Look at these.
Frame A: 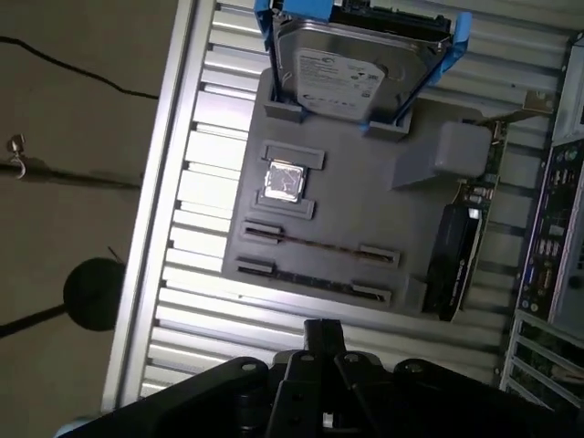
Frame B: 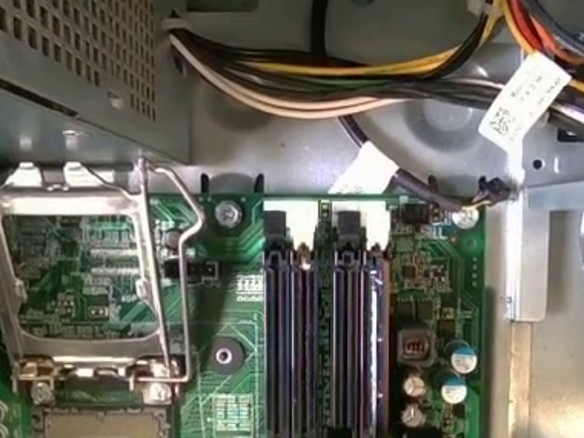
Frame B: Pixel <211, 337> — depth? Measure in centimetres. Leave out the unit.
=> 19
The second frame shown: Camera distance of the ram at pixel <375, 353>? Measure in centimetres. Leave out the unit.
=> 17
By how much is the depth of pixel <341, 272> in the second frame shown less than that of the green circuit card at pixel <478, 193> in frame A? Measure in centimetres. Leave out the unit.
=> 10
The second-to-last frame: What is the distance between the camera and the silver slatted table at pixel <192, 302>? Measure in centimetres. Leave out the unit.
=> 36
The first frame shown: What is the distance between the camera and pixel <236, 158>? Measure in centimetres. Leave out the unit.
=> 35
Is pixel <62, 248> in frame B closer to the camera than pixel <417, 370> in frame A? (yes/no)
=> No.
